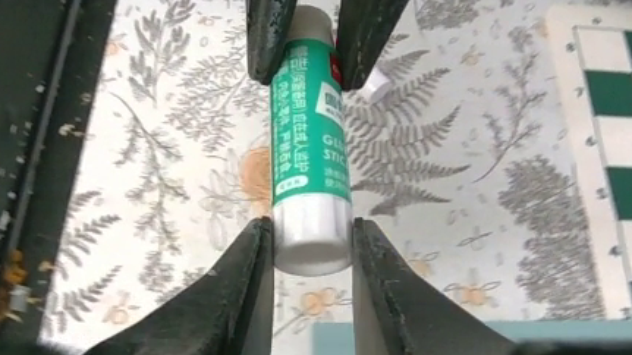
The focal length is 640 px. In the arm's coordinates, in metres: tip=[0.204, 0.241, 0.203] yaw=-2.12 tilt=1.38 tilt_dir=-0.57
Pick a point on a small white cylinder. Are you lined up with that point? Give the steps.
Small white cylinder: pixel (311, 189)
Going straight down, the gripper lands at: (311, 234)
Offset right in the image: about -0.001 m
Offset up in the image: about 0.006 m
Image right, in the arm's axes = (cos(yaw), sin(yaw)) = (cos(-2.12), sin(-2.12)) = (-0.522, -0.853)
Image up, in the arm's axes = (-sin(yaw), cos(yaw)) = (0.853, -0.522)
Move = offset right * image right + offset up * image up = -0.001 * (-0.522, -0.853) + 0.006 * (0.853, -0.522) = (0.006, -0.002) m
Goal = tip + move = (0.204, 0.241) + (0.006, -0.002) = (0.210, 0.239) m
Distance to move = sqrt(0.006^2 + (-0.002)^2) = 0.006 m
Lined up (within 0.02 m)? 0.006 < 0.02, so yes
